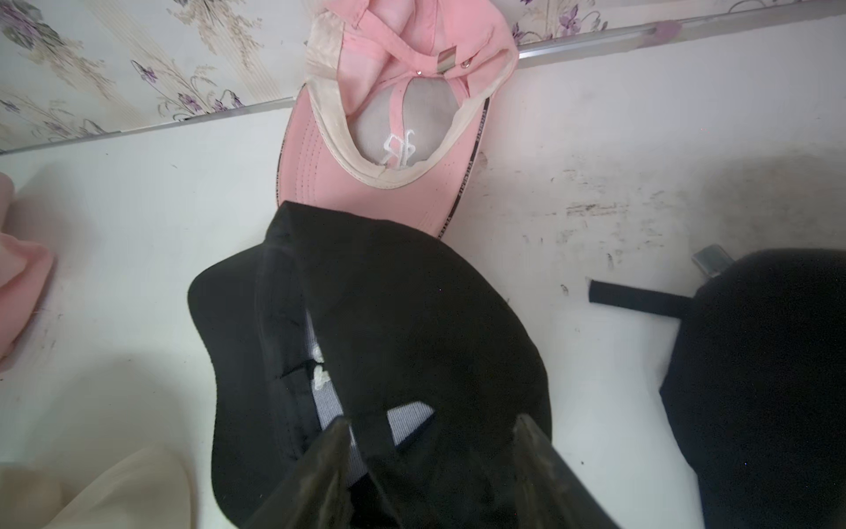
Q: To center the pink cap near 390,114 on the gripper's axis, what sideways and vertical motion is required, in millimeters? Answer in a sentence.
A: In the tool frame, pointing the fingers straight at the pink cap near 390,114 calls for a shift of 37 millimeters left and 79 millimeters up.
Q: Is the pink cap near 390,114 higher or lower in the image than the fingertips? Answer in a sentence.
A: In the image, the pink cap near 390,114 appears higher than the fingertips.
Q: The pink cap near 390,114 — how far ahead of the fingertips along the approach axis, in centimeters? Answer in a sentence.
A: Depth-wise, along the approach, the pink cap near 390,114 lies in front of the fingers by 25.4 centimeters.
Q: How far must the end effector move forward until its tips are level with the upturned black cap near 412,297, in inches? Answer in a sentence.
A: The fingertips would draw even with the upturned black cap near 412,297 after a forward move of 2.1 inches.
